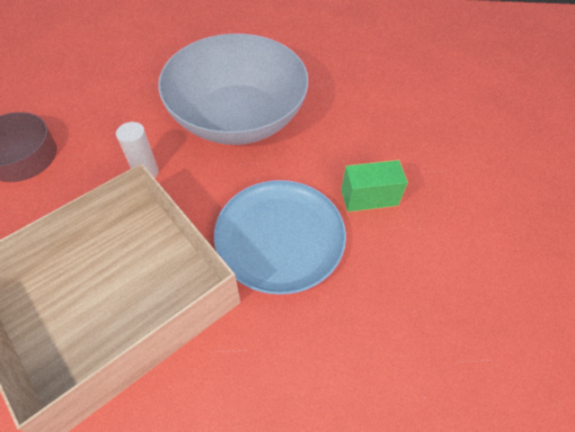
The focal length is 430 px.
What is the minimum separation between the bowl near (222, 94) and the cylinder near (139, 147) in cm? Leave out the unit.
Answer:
3.5
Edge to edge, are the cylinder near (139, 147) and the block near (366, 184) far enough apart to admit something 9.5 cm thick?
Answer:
yes
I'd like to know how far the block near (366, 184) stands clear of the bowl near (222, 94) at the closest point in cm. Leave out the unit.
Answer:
8.2
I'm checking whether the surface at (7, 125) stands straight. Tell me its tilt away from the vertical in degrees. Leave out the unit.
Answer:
3
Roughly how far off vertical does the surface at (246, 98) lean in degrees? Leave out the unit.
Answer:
90
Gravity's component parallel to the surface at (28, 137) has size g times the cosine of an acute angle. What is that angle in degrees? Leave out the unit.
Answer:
90
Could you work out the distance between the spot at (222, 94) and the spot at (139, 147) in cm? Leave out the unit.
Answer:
15.7
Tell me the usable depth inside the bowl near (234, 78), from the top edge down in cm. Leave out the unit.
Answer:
5.2
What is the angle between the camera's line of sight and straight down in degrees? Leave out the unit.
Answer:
33
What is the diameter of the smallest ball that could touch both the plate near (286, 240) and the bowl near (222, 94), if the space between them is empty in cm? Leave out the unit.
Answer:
4.7
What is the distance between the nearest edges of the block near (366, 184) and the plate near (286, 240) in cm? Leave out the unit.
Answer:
1.4
